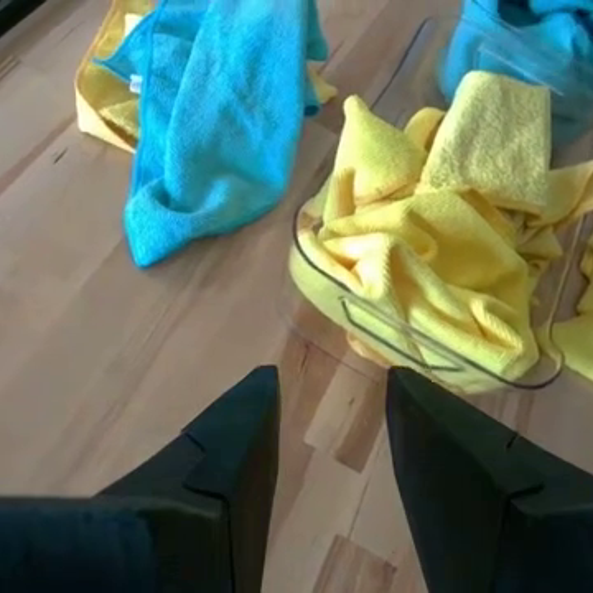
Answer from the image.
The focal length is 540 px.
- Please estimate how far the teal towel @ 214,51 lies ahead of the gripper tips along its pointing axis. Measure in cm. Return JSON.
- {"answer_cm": 35.1}
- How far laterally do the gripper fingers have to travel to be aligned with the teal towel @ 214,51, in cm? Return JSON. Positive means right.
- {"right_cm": -6.9}
